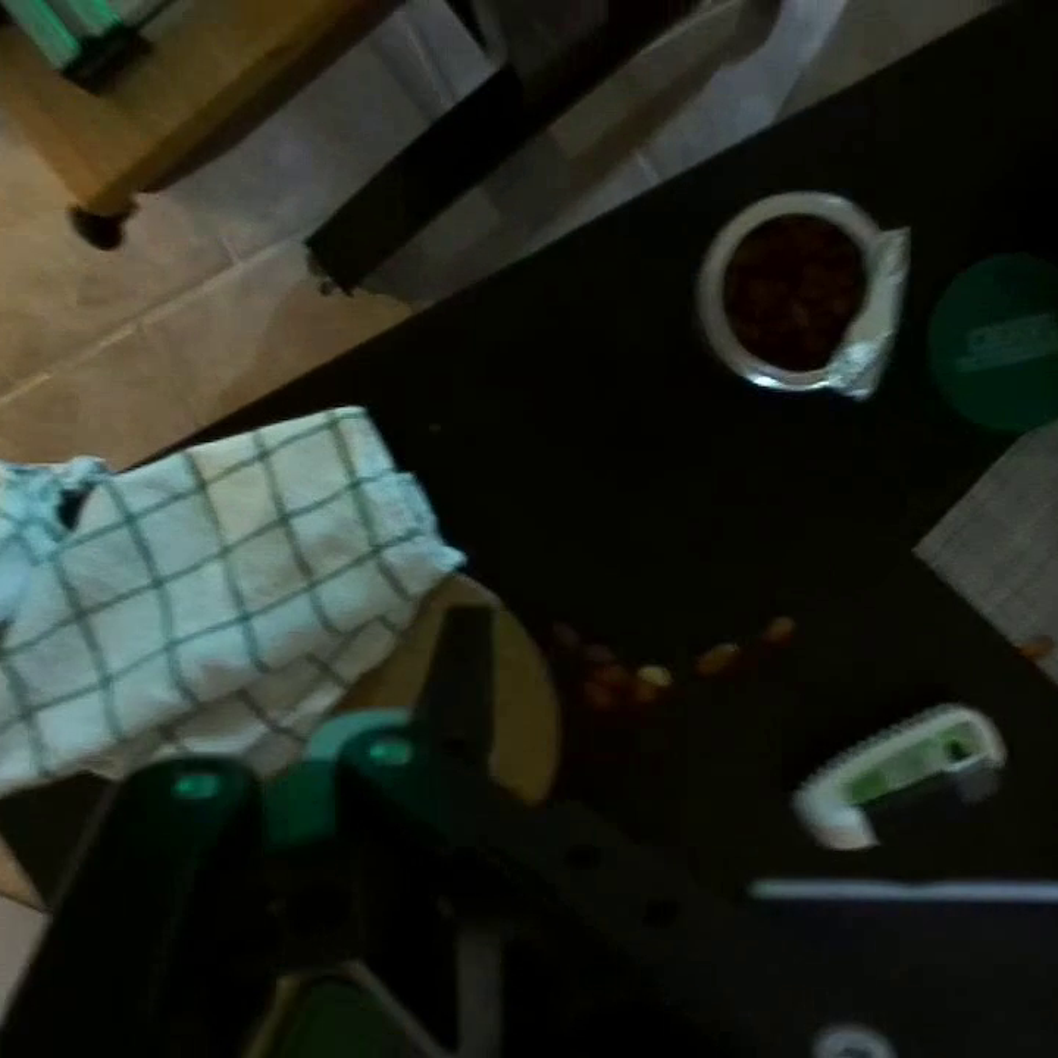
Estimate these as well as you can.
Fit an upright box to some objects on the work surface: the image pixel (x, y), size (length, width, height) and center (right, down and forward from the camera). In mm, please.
- white and green utility knife: [954, 747]; [103, 42, 40]; [185, 122, 539] mm

